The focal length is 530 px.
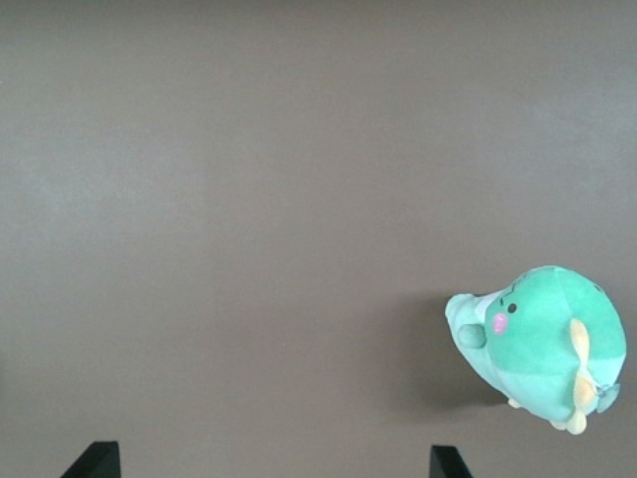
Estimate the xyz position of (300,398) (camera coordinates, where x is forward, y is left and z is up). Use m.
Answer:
(0.573, 0.020, -0.176)

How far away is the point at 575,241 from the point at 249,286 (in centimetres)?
35.4

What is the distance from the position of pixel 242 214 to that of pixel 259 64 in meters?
0.160

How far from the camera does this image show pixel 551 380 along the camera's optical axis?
0.390m

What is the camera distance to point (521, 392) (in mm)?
411

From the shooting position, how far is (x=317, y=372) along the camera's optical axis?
57.3 centimetres

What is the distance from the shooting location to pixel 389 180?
56.9cm

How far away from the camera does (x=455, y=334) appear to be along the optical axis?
531mm

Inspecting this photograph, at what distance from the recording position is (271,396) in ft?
1.884

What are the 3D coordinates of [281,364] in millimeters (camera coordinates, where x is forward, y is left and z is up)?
(573, 41, -138)

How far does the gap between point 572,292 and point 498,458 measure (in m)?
0.264

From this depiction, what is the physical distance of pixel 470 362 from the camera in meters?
0.517

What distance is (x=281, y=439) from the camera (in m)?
0.574

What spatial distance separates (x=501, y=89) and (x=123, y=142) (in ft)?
1.344

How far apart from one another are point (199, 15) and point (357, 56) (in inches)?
6.86

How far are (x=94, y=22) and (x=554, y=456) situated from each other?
0.690 meters

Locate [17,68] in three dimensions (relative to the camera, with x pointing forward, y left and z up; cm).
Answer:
(57.7, 32.8, 18.5)

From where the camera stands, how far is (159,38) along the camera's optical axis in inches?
22.56
